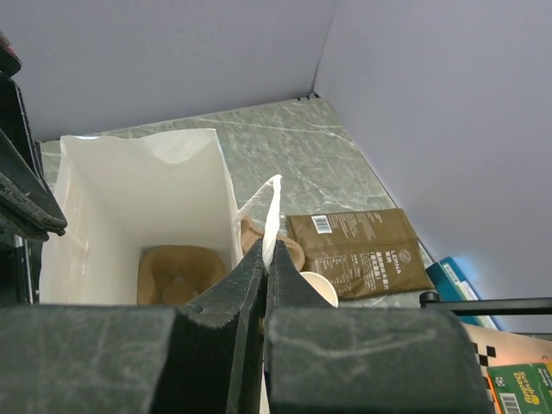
Guess how far the surface at x=62, y=33 is from the lens.
Answer:
~59.1 cm
How far away from the viewer does the surface at x=299, y=292 sit?
Answer:
~8.8 cm
For this image, determine the depth of the surface at x=190, y=75.
Answer:
~77.3 cm
What's the depth to the surface at x=232, y=295?
Answer:
~8.6 cm
Depth reading at the surface at x=393, y=31?
Answer:
~66.7 cm
